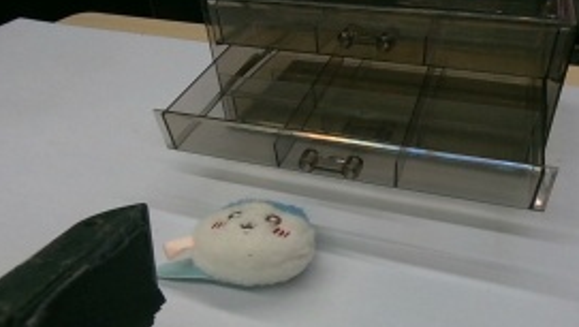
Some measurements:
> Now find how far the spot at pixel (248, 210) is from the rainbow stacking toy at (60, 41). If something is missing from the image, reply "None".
None
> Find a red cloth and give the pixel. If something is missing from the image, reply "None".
None
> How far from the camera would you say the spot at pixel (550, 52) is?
Seen from the camera, the spot at pixel (550, 52) lies at a depth of 24.8 cm.
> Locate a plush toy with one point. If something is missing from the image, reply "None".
(248, 242)
